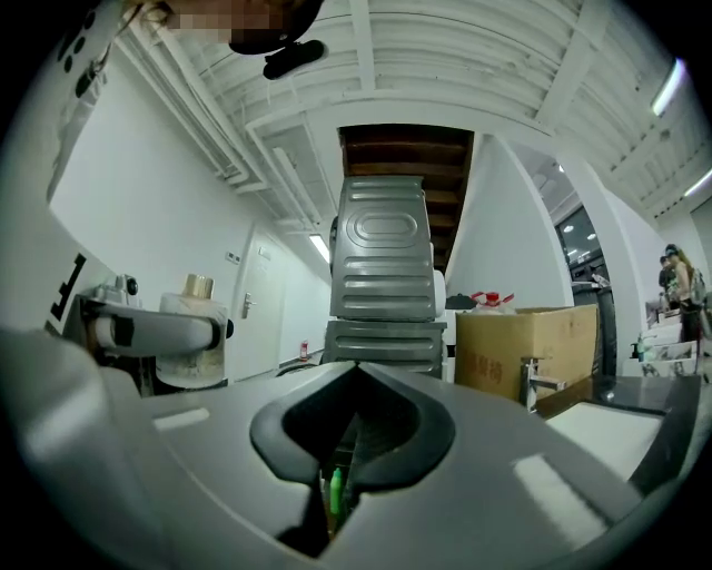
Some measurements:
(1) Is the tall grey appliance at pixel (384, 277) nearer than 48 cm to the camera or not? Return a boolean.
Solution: false
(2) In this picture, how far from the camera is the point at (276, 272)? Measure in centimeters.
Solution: 260.1 cm
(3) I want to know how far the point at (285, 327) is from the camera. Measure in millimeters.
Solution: 2871 mm
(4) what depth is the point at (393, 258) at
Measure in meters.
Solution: 0.759 m
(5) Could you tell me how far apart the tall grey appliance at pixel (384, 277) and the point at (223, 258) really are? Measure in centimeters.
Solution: 182.8 cm
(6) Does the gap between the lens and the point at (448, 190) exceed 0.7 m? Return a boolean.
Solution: true
